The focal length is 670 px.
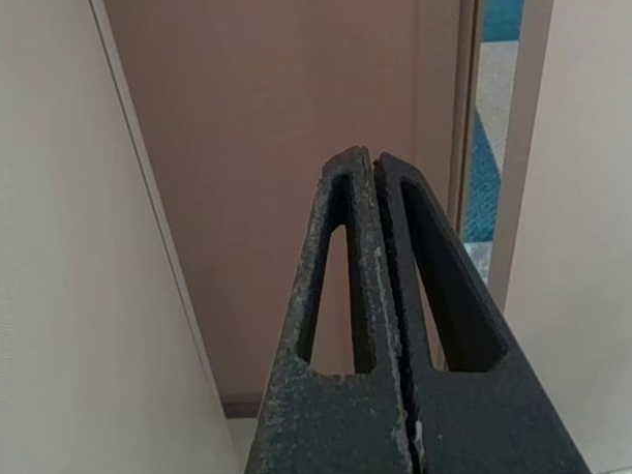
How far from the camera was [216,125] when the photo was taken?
2.753 ft

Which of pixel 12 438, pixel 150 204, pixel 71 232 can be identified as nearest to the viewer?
pixel 12 438

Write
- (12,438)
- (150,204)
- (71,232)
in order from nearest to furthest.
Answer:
(12,438) → (71,232) → (150,204)

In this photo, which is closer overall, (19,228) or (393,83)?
(19,228)

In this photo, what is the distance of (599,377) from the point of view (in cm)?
80.3

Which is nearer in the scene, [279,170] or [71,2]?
[71,2]

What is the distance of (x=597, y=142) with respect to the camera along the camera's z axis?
0.60 metres

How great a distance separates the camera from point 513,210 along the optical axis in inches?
25.82

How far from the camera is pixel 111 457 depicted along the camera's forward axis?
561 millimetres

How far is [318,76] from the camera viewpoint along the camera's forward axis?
2.624ft

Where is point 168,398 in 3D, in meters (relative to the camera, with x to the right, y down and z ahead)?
(-0.161, 0.175, 0.739)

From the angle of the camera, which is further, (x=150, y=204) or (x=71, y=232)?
(x=150, y=204)

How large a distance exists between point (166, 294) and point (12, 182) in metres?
0.34

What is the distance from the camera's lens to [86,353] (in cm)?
53.7

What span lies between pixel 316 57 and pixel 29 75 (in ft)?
1.24

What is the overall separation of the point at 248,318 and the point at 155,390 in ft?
1.27

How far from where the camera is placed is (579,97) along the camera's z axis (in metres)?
0.57

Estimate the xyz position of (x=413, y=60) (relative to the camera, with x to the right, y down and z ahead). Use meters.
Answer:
(0.115, -0.210, 0.787)

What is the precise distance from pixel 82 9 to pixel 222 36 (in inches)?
7.83

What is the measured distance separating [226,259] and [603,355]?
1.707ft

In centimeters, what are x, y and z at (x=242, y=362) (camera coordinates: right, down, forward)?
(-12.3, 20.8, 113.3)

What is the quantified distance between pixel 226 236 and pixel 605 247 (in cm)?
50.8

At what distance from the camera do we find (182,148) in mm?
858
